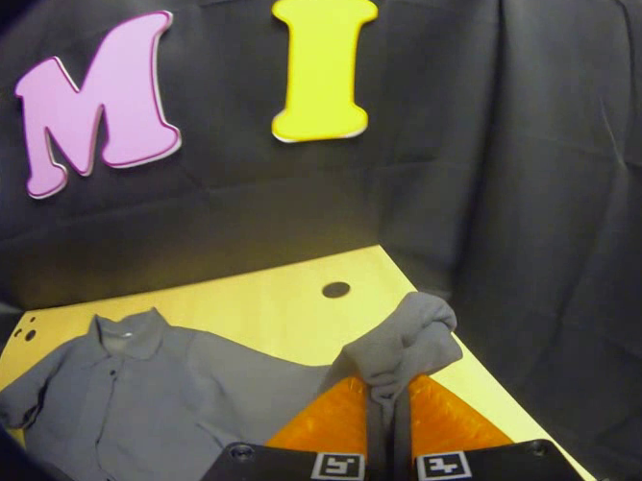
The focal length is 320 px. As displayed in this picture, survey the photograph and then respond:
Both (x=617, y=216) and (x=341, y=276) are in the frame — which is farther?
(x=341, y=276)

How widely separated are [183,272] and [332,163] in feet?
1.32

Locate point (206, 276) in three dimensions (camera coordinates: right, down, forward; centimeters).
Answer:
(-25.2, 8.6, 63.4)

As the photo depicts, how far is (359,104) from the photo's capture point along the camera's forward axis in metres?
0.48

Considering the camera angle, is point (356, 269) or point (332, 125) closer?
point (332, 125)

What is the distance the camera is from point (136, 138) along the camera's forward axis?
420 millimetres

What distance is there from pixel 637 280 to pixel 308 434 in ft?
1.76

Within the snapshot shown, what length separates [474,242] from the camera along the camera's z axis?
0.59m

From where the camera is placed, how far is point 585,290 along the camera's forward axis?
0.38 m

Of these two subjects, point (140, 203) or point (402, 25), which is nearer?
point (402, 25)

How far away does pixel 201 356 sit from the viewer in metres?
0.42

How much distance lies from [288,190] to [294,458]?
523 mm

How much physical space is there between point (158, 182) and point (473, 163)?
0.60 m

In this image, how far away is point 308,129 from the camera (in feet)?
1.60

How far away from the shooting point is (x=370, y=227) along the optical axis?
0.65 m

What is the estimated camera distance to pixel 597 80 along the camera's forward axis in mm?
272

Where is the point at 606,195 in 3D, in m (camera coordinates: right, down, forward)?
(0.439, -0.083, 0.321)

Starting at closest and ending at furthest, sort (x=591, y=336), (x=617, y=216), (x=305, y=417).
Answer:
(x=305, y=417)
(x=617, y=216)
(x=591, y=336)

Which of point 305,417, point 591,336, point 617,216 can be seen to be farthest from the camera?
point 591,336

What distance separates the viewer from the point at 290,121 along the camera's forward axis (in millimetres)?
475

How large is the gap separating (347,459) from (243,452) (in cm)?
3.0

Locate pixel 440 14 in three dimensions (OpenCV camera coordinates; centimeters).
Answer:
(19.0, -47.7, 38.8)

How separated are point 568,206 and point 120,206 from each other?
794 mm
